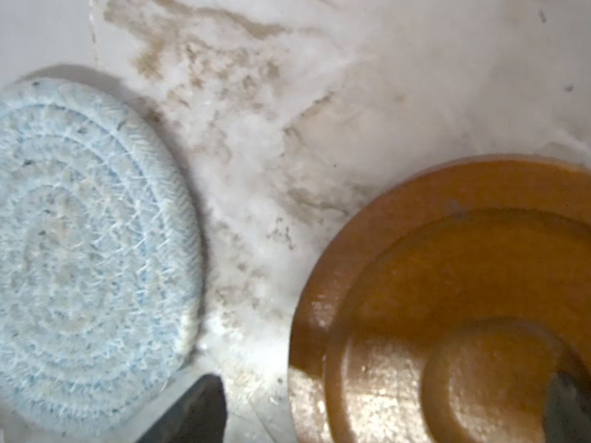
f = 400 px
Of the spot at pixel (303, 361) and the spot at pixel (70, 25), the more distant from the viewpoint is the spot at pixel (70, 25).
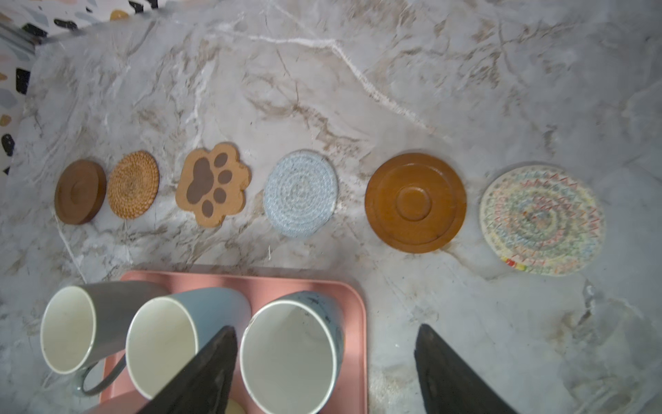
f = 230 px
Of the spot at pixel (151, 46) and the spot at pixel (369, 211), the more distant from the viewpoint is the spot at pixel (151, 46).
